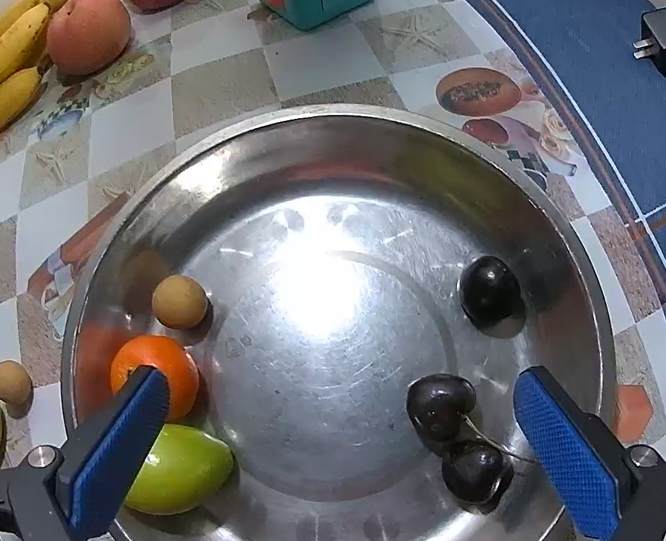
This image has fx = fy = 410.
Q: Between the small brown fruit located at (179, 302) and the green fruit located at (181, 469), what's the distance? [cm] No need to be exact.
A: Roughly 7 centimetres in a straight line.
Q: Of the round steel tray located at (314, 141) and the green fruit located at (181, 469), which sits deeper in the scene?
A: The farther one is the round steel tray.
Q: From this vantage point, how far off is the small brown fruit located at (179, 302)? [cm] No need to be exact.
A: Approximately 17 centimetres.
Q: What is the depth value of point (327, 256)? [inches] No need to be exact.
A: Its depth is about 8 inches.
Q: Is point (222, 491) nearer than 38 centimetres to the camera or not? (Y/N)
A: Y
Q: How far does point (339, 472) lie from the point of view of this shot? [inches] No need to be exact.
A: 6 inches from the camera.
